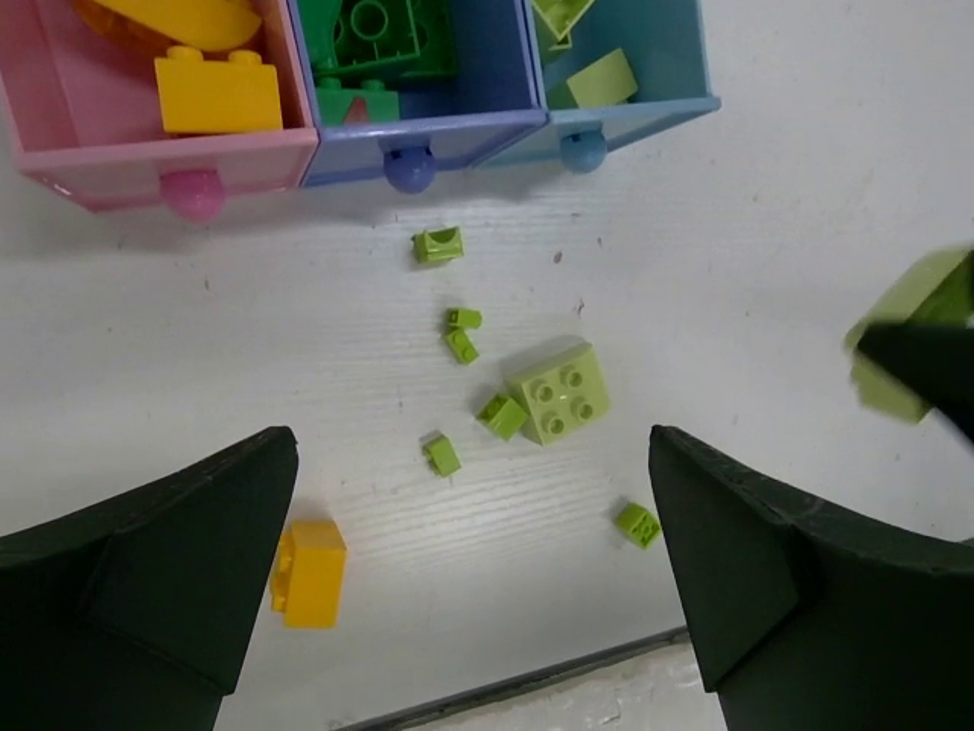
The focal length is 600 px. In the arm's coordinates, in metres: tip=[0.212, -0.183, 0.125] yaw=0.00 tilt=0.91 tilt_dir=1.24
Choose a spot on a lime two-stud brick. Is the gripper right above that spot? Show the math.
Lime two-stud brick: pixel (636, 524)
Where the gripper would land: (374, 399)
Error right in the picture ~ 0.131 m
Error up in the picture ~ -0.068 m
Picture right, in the arm's axes = (cos(yaw), sin(yaw)) = (cos(0.00), sin(0.00)) = (1.000, 0.000)
Picture up, in the arm's axes = (-sin(yaw), cos(yaw)) = (0.000, 1.000)
Move = error right * picture right + error up * picture up = 0.131 * (1.000, 0.000) + (-0.068) * (0.000, 1.000) = (0.131, -0.068) m
Target = tip + move = (0.212, -0.183) + (0.131, -0.068) = (0.343, -0.251) m
Distance to move = sqrt(0.131**2 + (-0.068)**2) = 0.148 m
Lined up (within 0.02 m)? 0.148 >= 0.02, so no
